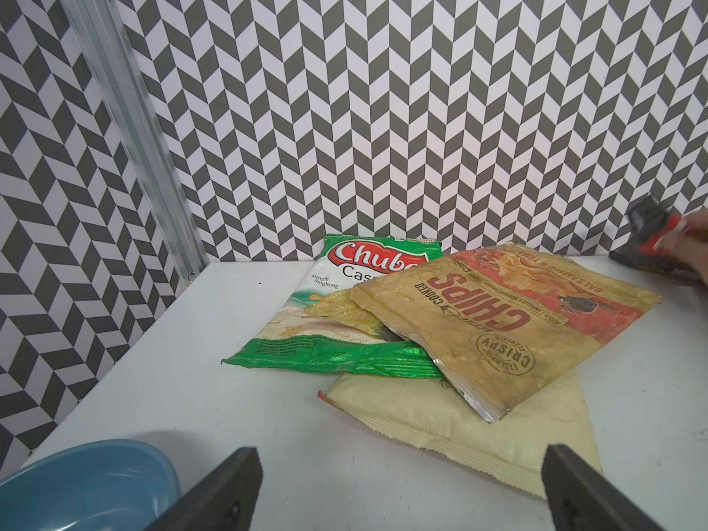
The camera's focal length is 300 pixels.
Please tell me the depth of the spot at (244,163) as seen from the camera.
Answer:
45.4cm.
Taking depth into account, what's the distance between the spot at (227,155) and the spot at (113,338)?
Answer:
26.8cm.
Along the viewing direction, how far away is the spot at (227,155)?
Answer:
44.9cm.
the depth at the spot at (127,366)?
Answer:
32.3cm.
How far from the camera would you say the spot at (143,81) is?
Answer:
40.9cm.
